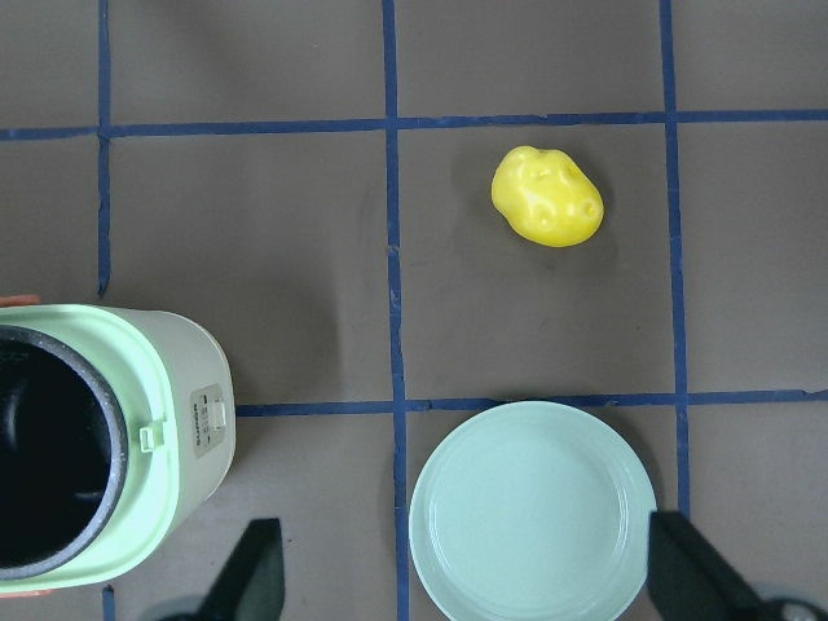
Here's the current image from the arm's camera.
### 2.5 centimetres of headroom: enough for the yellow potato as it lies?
no

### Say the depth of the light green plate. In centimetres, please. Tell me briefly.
About 49.2 centimetres from the camera.

